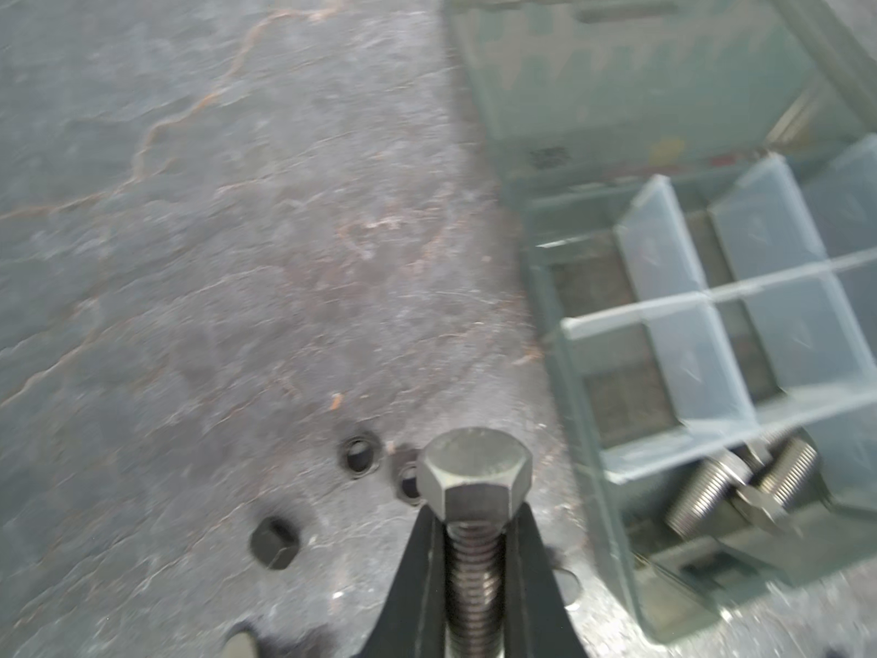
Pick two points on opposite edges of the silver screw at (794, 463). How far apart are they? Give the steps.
Physical size: about 3.6 cm
Endpoints: (772, 497), (809, 443)
Size in the image = sqrt((809 - 772)^2 + (497 - 443)^2) = 65 px
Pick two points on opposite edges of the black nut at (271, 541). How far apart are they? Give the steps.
Physical size: about 2.2 cm
Endpoints: (256, 529), (293, 557)
Size in the image = sqrt((293 - 256)^2 + (557 - 529)^2) = 46 px
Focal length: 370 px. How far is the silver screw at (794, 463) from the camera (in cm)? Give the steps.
Distance = focal length * physical size / size in the image = 370 * 3.6 / 65 = 20.5 cm
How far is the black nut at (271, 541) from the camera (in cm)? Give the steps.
Distance = focal length * physical size / size in the image = 370 * 2.2 / 46 = 17.7 cm
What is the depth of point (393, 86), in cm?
26.2
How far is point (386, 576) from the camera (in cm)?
19.0
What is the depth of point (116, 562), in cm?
18.1
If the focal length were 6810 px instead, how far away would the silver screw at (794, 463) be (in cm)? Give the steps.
Distance = focal length * physical size / size in the image = 6810 * 3.6 / 65 = 377.2 cm
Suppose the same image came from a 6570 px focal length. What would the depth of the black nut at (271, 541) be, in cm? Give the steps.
Distance = focal length * physical size / size in the image = 6570 * 2.2 / 46 = 314.2 cm
